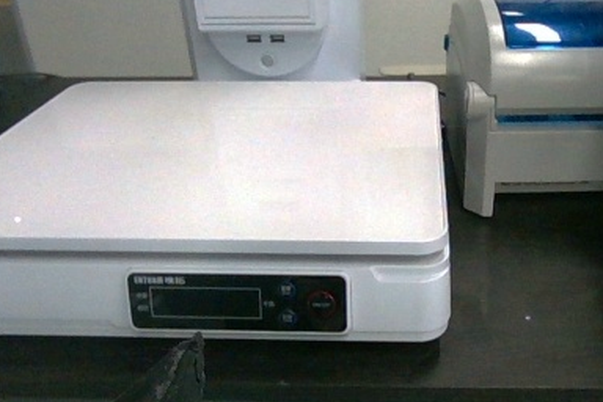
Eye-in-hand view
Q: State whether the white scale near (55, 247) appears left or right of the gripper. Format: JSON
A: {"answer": "left"}
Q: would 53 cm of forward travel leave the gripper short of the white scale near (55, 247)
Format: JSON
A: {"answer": false}
